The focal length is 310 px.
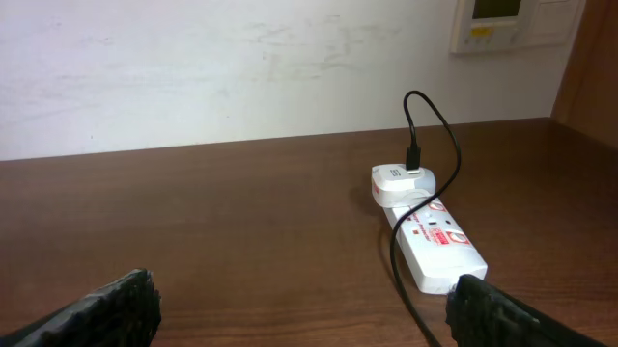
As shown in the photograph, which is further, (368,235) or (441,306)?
(368,235)

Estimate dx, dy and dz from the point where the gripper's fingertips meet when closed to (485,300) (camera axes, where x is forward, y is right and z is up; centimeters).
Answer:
(-1.6, 4.6, 0.2)

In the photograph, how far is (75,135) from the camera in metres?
0.593

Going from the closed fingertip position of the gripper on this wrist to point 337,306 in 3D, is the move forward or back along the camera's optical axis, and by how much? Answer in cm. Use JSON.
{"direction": "forward", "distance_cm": 18.6}

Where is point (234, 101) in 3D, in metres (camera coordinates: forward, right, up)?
(0.582, -0.134, 0.132)

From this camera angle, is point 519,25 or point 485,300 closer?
point 485,300

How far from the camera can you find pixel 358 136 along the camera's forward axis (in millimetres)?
606

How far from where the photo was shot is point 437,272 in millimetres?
280

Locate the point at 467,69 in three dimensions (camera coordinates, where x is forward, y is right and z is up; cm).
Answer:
(57.8, 30.0, 19.1)

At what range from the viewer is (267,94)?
0.579 m

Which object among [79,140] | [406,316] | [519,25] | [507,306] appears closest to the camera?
[507,306]

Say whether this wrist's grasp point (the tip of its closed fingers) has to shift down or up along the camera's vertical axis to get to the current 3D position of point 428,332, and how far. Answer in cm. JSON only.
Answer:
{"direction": "down", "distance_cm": 9.6}

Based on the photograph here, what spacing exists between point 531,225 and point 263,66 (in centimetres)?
46.2

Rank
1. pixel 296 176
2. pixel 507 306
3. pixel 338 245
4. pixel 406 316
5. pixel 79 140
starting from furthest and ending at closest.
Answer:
1. pixel 79 140
2. pixel 296 176
3. pixel 338 245
4. pixel 406 316
5. pixel 507 306

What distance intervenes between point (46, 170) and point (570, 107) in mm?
983

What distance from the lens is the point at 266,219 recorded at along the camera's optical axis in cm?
39.7

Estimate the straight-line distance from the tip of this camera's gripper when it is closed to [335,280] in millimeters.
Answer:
226

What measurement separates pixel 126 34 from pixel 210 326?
1.599 ft

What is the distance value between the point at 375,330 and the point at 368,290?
0.040 metres

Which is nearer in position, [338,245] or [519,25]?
[338,245]

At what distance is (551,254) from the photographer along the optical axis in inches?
12.61

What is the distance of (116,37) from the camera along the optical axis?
515 millimetres

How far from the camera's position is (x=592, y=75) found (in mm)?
551

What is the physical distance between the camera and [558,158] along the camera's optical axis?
1.617 ft

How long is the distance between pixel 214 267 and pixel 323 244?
0.391 ft

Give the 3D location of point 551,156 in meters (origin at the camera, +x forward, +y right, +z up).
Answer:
(0.500, 0.395, 0.026)

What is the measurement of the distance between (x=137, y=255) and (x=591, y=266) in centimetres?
47.3
